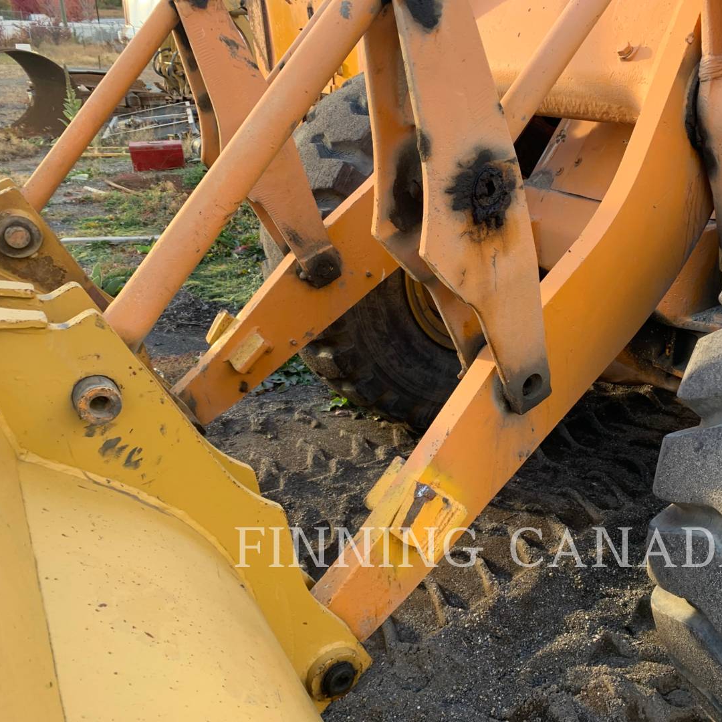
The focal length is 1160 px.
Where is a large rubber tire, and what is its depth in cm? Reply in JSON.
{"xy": [385, 315], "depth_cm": 445.6}
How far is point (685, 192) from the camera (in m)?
3.115
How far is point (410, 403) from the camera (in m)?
4.666
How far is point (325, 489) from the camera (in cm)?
456.3
